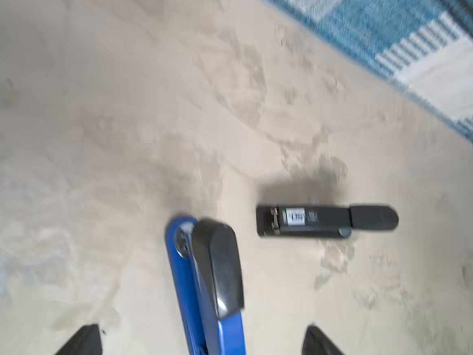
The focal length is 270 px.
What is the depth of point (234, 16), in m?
0.341
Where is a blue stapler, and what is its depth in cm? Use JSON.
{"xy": [209, 320], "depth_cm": 20.3}
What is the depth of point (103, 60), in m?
0.249
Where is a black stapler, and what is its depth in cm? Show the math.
Location: (323, 221)
Opposite edges: (256, 222), (398, 221)
Size in pixels = √((398 - 256)² + (222 - 221)²) = 142 px
Real size ≈ 15.7 cm
Depth = focal length · real size / size in pixels = 270 · 15.7 / 142 = 29.9 cm
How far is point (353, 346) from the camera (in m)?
0.330
